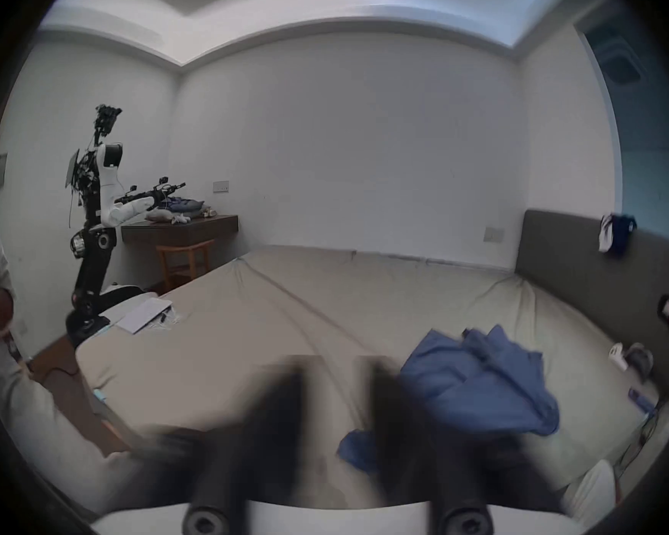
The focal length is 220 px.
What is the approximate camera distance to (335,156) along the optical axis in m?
1.387

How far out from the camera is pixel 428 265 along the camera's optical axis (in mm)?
1329

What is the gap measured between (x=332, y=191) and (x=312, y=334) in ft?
3.689

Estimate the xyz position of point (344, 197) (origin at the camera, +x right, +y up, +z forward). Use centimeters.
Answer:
(7.1, 48.6, 146.4)

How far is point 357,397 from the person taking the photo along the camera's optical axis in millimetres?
399

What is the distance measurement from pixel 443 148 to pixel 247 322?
1.538 m

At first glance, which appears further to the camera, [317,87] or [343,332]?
[317,87]

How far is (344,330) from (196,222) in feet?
3.977

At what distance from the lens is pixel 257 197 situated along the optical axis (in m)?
1.579

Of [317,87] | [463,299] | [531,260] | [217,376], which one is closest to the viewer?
[217,376]

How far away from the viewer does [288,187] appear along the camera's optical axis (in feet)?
4.961

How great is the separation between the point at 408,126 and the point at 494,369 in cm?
147.8

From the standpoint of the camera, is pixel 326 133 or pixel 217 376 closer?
pixel 217 376

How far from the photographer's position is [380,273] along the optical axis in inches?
45.37

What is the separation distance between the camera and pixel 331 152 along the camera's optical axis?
54.45 inches

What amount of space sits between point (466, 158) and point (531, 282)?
0.969 m

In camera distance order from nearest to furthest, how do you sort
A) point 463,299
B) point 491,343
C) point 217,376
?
point 217,376
point 491,343
point 463,299

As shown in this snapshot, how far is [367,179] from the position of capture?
1.398m

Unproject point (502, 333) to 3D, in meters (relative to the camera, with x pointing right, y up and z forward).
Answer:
(0.550, -0.221, 0.552)

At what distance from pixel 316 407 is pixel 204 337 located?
39.1 cm

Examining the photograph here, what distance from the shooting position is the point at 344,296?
0.869 metres

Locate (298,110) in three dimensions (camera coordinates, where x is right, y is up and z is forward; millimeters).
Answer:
(-275, 1161, 1320)

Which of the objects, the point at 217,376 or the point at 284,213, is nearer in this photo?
the point at 217,376
